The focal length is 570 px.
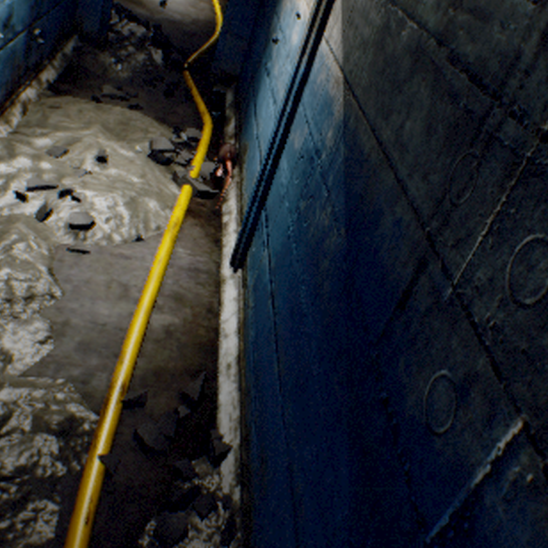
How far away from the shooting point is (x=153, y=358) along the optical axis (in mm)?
2931

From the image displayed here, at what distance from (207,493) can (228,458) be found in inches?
6.7

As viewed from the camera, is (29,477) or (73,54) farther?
(73,54)

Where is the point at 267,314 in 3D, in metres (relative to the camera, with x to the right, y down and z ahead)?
(-0.01, 0.17, 2.59)

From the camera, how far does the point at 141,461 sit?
8.07 ft

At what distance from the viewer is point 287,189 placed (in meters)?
2.73

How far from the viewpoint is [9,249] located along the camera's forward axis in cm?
304

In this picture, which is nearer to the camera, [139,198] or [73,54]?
[139,198]

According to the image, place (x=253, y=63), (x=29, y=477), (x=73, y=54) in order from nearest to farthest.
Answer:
(x=29, y=477), (x=253, y=63), (x=73, y=54)

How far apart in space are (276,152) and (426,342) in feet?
6.72

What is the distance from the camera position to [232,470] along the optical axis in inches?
95.2

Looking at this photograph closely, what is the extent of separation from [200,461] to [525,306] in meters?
1.94

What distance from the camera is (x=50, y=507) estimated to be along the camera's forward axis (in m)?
2.20

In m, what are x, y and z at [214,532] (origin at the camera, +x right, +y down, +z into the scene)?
(-0.21, 0.97, 2.22)

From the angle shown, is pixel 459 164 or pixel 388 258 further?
pixel 388 258

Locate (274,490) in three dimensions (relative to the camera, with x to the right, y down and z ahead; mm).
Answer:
(15, 719, 1957)

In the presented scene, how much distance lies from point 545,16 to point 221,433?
2.15 m

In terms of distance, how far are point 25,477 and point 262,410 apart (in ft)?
2.91

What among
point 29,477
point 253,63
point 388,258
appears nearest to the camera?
point 388,258

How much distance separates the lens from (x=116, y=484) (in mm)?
2350

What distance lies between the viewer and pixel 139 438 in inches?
98.2

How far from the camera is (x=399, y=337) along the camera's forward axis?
4.22ft

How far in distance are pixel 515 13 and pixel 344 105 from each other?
3.47 ft
